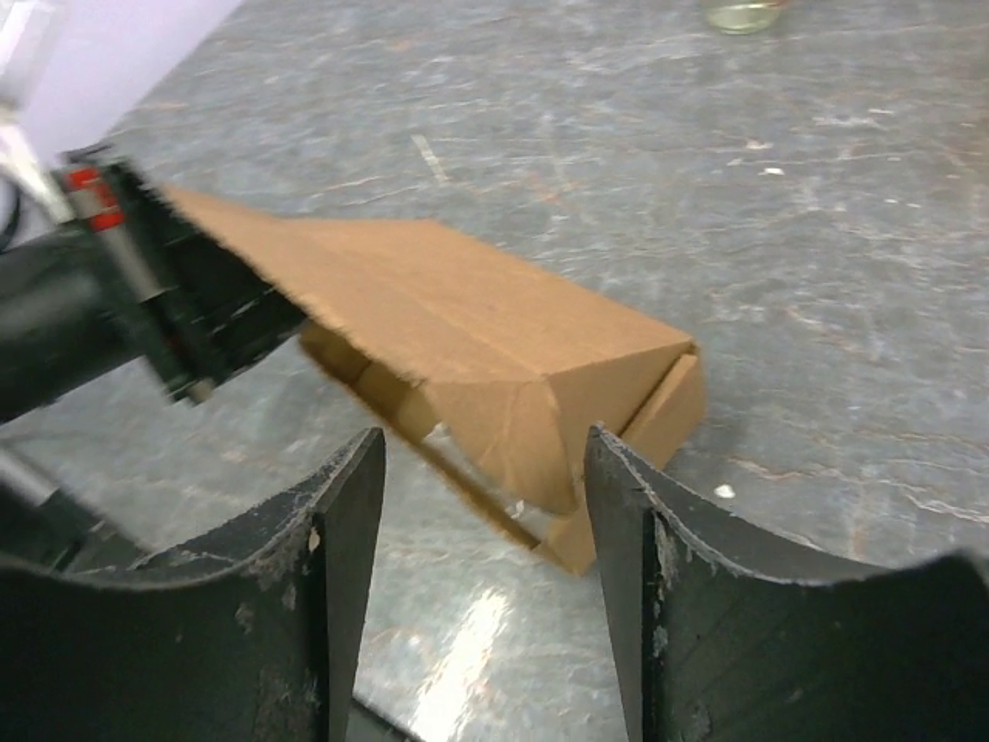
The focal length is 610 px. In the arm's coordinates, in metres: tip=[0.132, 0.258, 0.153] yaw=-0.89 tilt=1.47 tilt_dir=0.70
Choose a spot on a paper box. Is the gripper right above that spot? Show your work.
Paper box: pixel (464, 325)
Going straight down, the gripper lands at: (482, 445)
Error right in the image: about -0.009 m
Error up in the image: about 0.048 m
Image right, in the arm's axes = (cos(yaw), sin(yaw)) = (cos(-0.89), sin(-0.89)) = (0.629, -0.777)
Image up, in the arm's axes = (-sin(yaw), cos(yaw)) = (0.777, 0.629)
Move = error right * image right + error up * image up = -0.009 * (0.629, -0.777) + 0.048 * (0.777, 0.629) = (0.032, 0.037) m
Goal = tip + move = (0.132, 0.258) + (0.032, 0.037) = (0.164, 0.295) m
Distance to move = sqrt(0.032^2 + 0.037^2) = 0.049 m
Lined up (within 0.02 m)? 0.049 >= 0.02, so no
